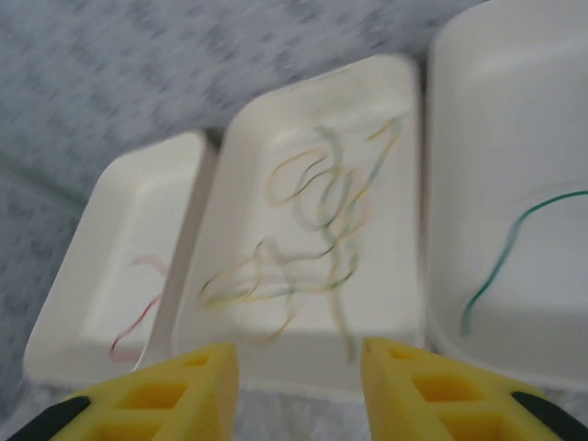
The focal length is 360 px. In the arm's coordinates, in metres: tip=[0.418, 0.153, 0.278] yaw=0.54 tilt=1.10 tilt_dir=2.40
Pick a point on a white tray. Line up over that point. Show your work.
White tray: pixel (509, 71)
Going straight down, the gripper lands at: (461, 419)
Error right in the image ≈ 0.139 m
Error up in the image ≈ 0.333 m
Image right, in the arm's axes = (cos(yaw), sin(yaw)) = (cos(0.54), sin(0.54)) = (0.858, 0.514)
Image up, in the arm's axes = (-sin(yaw), cos(yaw)) = (-0.514, 0.858)
Move = error right × image right + error up × image up = 0.139 × (0.858, 0.514) + 0.333 × (-0.514, 0.858) = (-0.052, 0.357) m
Target = tip + move = (0.418, 0.153) + (-0.052, 0.357) = (0.366, 0.510) m
Distance to move = √((-0.052)² + 0.357²) = 0.361 m
Lined up to begin with (within 0.02 m)? 0.361 ≥ 0.02, so no
